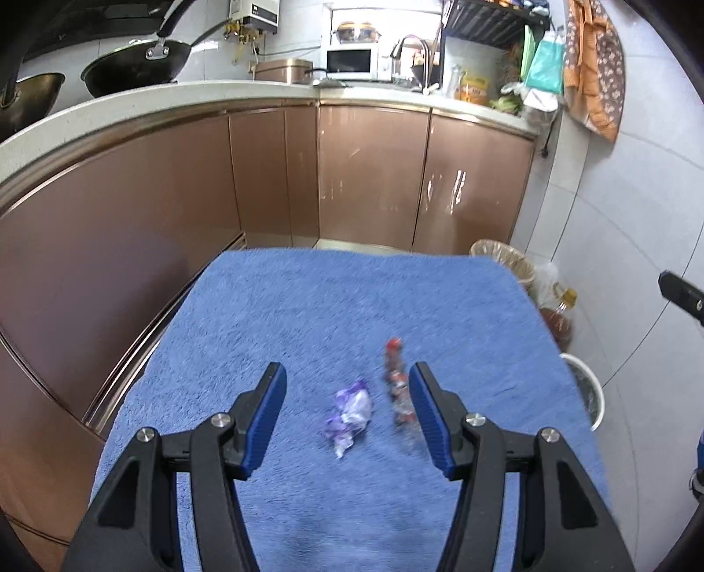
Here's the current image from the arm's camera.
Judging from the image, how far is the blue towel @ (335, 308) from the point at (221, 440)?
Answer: 0.318m.
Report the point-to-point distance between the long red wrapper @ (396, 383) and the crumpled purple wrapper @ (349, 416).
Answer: 0.070m.
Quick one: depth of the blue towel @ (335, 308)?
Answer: 0.383m.
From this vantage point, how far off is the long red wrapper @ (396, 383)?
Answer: 0.277m.
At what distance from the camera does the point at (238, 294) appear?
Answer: 0.401m.
